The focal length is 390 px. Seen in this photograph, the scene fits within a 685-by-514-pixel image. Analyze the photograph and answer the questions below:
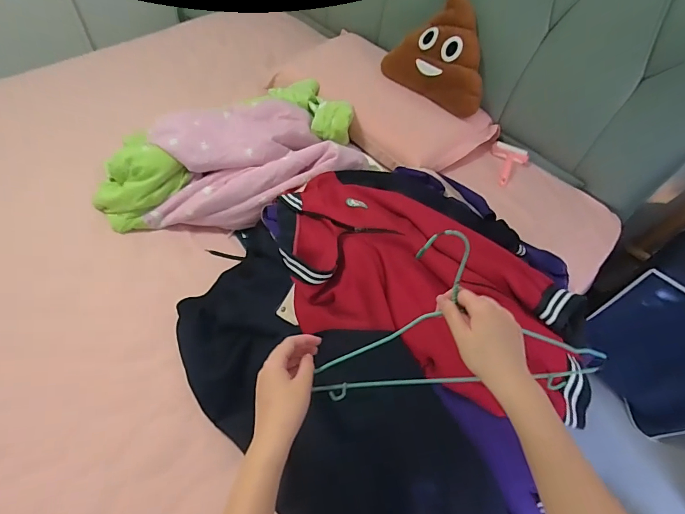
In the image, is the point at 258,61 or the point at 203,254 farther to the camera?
the point at 258,61

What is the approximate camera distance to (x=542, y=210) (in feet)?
3.804

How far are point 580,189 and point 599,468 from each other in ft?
3.108

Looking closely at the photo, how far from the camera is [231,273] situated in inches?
34.94

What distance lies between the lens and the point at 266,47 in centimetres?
164.2

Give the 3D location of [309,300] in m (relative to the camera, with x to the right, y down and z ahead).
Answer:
(-0.058, 0.076, 0.701)

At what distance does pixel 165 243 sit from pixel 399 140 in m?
0.749

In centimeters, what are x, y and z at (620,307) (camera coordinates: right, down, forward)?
(84.2, 15.3, 119.4)

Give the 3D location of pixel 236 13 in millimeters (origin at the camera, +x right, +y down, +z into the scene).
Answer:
(-469, -1082, 1756)

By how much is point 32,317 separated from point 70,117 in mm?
735

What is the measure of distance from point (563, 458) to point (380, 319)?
0.341 metres

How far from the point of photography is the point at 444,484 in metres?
0.627

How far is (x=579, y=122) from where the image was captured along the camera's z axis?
1.168 metres

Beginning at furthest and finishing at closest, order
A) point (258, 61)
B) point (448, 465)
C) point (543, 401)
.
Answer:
point (258, 61) → point (448, 465) → point (543, 401)

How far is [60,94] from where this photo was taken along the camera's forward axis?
4.480ft

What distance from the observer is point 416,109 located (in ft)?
3.990

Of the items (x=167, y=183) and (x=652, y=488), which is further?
(x=652, y=488)

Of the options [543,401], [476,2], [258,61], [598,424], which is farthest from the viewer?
[258,61]

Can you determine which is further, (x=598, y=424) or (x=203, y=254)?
(x=598, y=424)

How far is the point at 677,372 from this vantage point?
1175 mm

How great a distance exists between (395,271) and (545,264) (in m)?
0.510

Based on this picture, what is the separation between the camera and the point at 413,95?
1231mm

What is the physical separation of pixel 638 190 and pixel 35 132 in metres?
1.913
